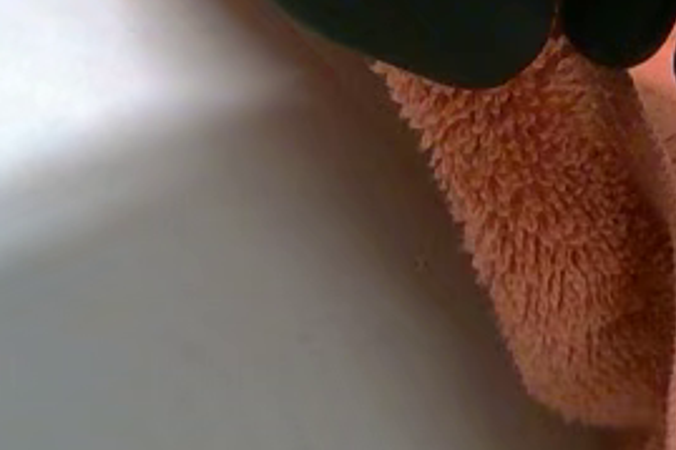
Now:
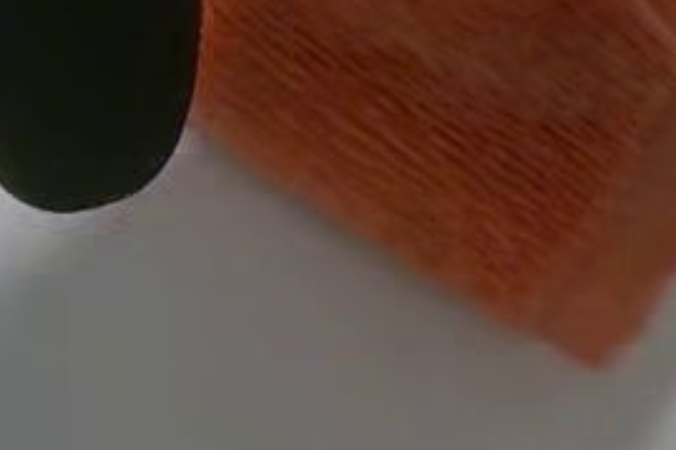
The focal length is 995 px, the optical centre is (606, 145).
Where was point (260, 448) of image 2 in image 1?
out of view
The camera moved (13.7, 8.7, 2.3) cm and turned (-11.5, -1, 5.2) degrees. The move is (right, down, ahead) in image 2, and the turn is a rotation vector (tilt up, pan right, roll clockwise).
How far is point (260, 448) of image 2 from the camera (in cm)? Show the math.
In image 1: out of view, so can't triangulate
Depth by eye ≈ 13.2 cm
